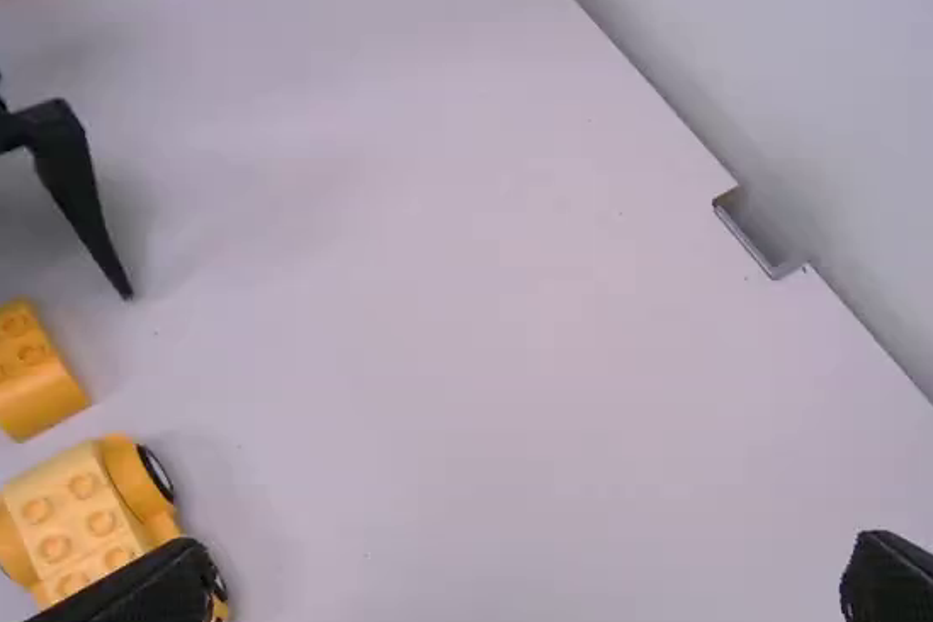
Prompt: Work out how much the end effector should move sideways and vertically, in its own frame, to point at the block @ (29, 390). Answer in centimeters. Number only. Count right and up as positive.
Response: (-21.1, -7.1)

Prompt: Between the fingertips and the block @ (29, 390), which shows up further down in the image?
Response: the fingertips

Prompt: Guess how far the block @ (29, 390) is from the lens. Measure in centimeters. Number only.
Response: 27.7

